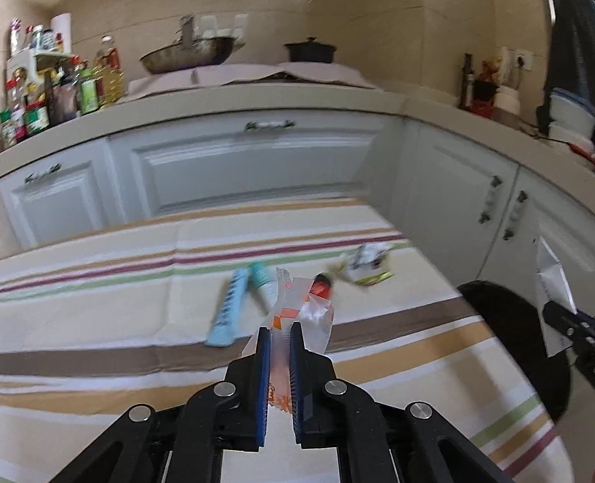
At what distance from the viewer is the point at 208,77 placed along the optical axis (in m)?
0.584

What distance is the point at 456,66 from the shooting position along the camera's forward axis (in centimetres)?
72.6

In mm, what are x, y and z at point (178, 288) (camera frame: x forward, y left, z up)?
(256, 121, -47)

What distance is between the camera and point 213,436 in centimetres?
5.4

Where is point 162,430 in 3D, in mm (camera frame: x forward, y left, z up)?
(57, 38, -53)

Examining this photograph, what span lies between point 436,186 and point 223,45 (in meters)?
0.746

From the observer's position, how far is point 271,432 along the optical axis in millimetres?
146

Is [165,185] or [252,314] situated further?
[165,185]

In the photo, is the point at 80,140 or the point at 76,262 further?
the point at 80,140

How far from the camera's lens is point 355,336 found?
0.712 ft

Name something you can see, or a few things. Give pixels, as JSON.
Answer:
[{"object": "plastic bag", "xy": [302, 314]}, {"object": "red bottle", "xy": [322, 288]}]

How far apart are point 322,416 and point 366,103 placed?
2.474ft

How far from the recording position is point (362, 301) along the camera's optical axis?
253 millimetres

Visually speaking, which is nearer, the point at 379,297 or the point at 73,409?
the point at 73,409

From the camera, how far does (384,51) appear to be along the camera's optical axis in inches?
33.62

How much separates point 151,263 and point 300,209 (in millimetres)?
228

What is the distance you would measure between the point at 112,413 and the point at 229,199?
24.28 inches

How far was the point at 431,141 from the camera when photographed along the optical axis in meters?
0.663
